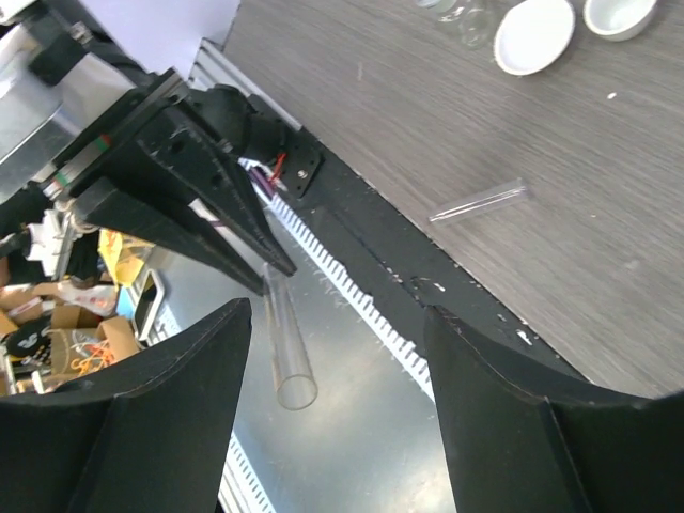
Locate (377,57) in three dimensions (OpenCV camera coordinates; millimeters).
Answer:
(40, -234, 489)

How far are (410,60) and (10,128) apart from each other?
1.364 ft

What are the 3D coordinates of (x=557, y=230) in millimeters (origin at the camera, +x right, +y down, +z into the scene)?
(185, -22, 359)

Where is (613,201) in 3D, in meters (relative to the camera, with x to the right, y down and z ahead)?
(0.216, -0.044, 0.331)

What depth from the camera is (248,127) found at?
531mm

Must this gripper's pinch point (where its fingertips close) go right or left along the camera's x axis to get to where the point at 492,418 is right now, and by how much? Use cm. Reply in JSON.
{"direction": "right", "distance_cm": 3.2}

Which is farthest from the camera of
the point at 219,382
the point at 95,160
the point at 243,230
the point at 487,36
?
the point at 487,36

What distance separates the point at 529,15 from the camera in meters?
0.356

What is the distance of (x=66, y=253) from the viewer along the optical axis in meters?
1.317

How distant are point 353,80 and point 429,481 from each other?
0.468 meters

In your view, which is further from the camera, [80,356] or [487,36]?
[80,356]

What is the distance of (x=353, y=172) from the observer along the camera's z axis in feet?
1.689

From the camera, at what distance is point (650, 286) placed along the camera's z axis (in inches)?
12.41

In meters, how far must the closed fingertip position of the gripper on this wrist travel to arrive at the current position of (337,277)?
0.381

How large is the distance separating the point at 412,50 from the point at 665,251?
0.314 m

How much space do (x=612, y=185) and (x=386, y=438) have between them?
1.137ft

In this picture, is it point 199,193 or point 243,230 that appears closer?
point 199,193

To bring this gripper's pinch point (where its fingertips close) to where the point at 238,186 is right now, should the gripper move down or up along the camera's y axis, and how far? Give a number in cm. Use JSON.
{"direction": "up", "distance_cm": 5.6}

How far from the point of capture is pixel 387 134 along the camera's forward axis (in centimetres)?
48.0

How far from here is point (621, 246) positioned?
328mm

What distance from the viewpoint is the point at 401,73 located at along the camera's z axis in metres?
0.467

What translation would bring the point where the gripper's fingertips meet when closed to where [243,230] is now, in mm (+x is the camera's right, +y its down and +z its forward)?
(-53, -32, 82)

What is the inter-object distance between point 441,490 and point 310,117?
474mm

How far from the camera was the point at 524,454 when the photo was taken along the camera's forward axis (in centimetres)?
6.7

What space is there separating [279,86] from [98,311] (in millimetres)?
3108

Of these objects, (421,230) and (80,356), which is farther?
(80,356)

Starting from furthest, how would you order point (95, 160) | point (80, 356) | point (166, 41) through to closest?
point (80, 356), point (166, 41), point (95, 160)
